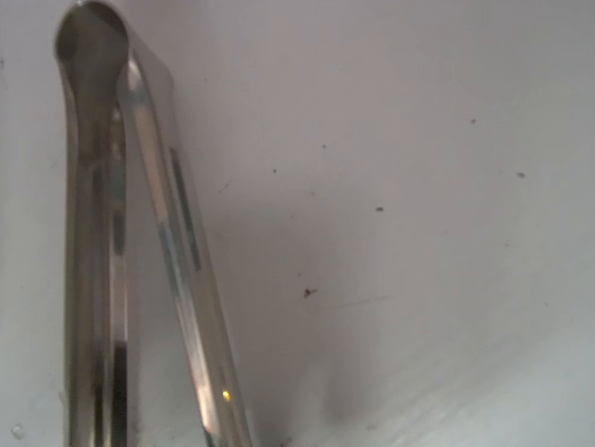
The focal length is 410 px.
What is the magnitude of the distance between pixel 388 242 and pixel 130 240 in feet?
0.219

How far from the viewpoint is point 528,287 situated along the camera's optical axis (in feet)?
0.350

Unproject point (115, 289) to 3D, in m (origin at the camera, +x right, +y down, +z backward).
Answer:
(-0.048, 0.016, -0.103)

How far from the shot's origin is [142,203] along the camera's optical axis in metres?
0.103

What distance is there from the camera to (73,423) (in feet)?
0.342

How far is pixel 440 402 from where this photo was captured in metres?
0.107

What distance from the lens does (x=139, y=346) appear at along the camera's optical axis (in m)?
0.105

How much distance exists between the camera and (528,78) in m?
0.105

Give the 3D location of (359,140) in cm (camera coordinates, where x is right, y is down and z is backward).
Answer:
(1.5, -1.9, -10.5)

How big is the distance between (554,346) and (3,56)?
6.19 inches

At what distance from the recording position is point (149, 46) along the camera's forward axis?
0.337 feet

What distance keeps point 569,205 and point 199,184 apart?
92 mm

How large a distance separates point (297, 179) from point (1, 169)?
7.9cm

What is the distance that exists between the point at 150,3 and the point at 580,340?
13.4 centimetres

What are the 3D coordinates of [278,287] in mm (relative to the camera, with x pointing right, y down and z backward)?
(-5, 16, -106)

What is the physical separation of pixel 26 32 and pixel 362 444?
13.3 cm

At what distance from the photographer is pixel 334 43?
10.4 centimetres

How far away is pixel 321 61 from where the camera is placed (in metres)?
0.104
